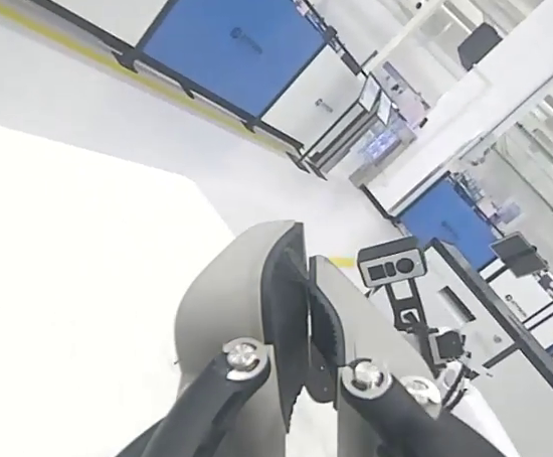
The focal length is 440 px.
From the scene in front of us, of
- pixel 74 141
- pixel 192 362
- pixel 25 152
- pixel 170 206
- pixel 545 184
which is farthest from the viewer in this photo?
pixel 545 184

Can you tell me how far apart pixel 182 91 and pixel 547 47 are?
226.0 cm

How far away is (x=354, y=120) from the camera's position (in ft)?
10.391

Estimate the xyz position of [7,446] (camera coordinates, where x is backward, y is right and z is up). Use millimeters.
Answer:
(-333, -194, -160)

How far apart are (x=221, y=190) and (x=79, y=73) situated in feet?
2.401

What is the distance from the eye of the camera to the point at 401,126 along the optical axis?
3.355 metres

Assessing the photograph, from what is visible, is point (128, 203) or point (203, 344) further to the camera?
point (128, 203)

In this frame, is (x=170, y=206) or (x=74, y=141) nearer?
(x=170, y=206)

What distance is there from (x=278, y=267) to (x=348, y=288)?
0.064ft

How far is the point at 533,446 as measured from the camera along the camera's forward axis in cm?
104.2

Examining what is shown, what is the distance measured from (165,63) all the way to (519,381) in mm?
2064

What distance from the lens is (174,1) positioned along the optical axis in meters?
2.091

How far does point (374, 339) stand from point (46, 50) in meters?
2.065

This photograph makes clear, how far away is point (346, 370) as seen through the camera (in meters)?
0.086

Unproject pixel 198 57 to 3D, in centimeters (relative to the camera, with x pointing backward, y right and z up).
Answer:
(-235.4, -38.8, 86.7)

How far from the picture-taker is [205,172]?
208.9 centimetres

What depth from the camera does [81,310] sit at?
46.5cm

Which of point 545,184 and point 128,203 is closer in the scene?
point 128,203

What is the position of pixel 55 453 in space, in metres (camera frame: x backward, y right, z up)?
(-0.353, -0.170, -0.176)

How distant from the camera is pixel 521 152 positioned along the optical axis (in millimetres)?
4331

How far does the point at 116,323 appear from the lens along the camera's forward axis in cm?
48.4

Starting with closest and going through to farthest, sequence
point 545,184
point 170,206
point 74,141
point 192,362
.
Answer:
point 192,362, point 170,206, point 74,141, point 545,184

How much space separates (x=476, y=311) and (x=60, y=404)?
0.973 metres
